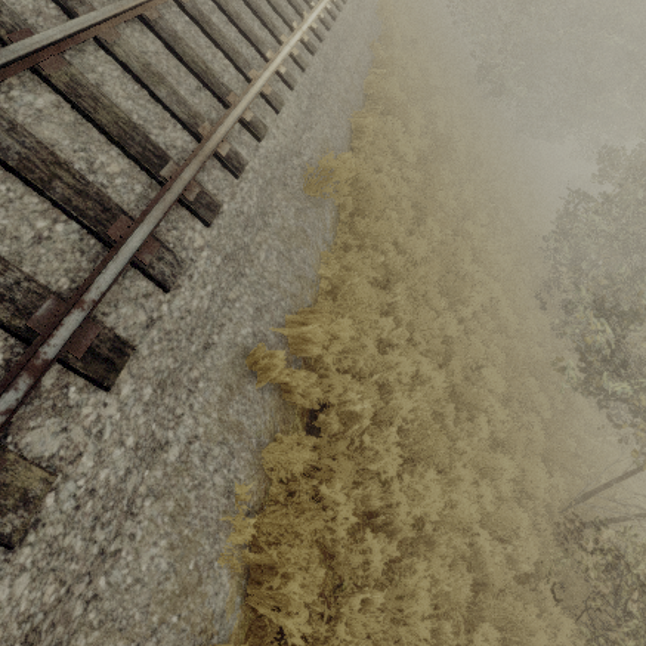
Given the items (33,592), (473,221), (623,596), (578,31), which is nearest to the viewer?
(33,592)

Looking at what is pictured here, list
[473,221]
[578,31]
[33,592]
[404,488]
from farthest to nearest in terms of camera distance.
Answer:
[578,31]
[473,221]
[404,488]
[33,592]

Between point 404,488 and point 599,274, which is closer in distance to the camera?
point 404,488

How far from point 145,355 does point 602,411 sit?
623 inches

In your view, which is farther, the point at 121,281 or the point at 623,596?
the point at 623,596

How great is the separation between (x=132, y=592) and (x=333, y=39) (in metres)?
10.8

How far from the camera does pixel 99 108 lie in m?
4.08

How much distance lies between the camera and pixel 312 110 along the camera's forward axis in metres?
7.98

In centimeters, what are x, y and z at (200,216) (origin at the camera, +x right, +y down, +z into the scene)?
(-120, -106, 454)

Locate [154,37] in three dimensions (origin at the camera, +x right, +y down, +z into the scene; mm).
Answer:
(-1961, -3328, 5194)

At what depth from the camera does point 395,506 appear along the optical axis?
5.76m

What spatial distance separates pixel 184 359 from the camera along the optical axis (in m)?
3.93

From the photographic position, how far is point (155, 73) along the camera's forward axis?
4864 millimetres

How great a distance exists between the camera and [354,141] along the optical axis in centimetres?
902

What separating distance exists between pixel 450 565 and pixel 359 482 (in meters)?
2.14

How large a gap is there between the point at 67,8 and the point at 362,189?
508 centimetres

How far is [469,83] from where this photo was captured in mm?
25625

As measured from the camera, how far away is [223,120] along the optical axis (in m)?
5.43

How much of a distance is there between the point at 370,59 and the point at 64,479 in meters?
12.9

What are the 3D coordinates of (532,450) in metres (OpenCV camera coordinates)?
(4.07, 2.41, 9.46)

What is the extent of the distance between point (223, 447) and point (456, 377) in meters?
5.14

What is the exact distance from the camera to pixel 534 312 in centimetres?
1456

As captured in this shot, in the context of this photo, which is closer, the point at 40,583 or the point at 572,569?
the point at 40,583
